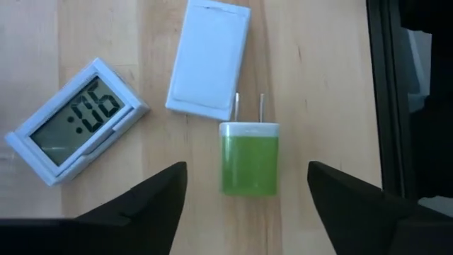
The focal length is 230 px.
[INFO] offset to the small digital clock at (x=74, y=120), gripper frame (millimeters): left: 89, up: 20, forward: 14
[INFO] Camera frame vertical offset sign from the gripper axis for the white box at (x=209, y=57): up
[INFO] sideways and up-down gripper shift to the green plug adapter at (x=248, y=157) (millimeters): left: 1, up: 9
[INFO] fingertip-to-white box at (x=209, y=57) lateral offset (millimeters): left: 20
[INFO] distance from camera to the white box at (x=209, y=57) (millimeters): 116
